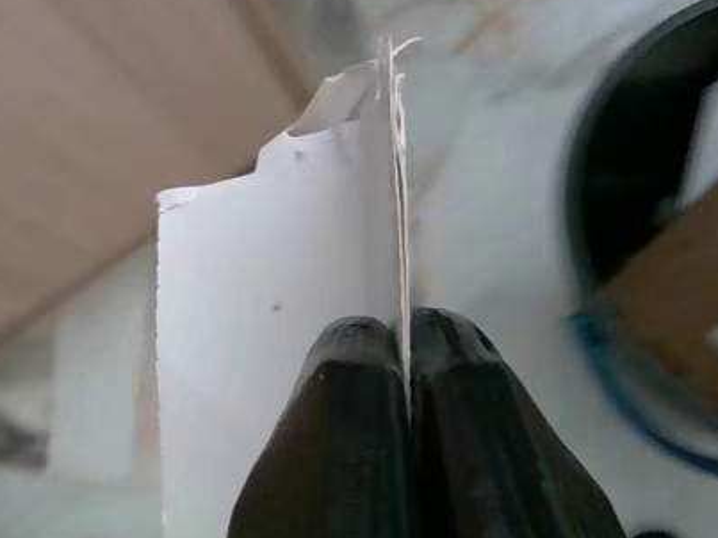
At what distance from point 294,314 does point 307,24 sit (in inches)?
31.94

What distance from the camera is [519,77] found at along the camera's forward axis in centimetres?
80.9

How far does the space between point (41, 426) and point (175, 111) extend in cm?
45.5

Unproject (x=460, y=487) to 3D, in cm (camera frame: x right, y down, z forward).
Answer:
(0.9, 1.9, 6.1)

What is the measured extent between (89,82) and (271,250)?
0.436m

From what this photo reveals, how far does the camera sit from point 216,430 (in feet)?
0.495

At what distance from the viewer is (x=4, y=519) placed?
81.0 cm

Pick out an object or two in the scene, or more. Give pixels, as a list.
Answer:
- bin [693, 405]

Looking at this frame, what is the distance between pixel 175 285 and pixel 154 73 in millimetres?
435

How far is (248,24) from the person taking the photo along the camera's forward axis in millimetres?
560

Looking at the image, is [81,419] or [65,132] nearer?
[65,132]

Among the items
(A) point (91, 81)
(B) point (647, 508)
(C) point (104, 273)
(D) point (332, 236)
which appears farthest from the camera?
(C) point (104, 273)

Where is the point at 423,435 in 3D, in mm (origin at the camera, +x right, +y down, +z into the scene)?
(6, 17, 71)

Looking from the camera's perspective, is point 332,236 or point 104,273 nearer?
point 332,236

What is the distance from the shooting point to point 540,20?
82.5 cm

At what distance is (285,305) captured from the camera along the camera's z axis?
0.143m

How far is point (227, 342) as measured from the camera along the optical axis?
15.0cm

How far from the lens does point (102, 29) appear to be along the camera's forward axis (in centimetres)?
48.7
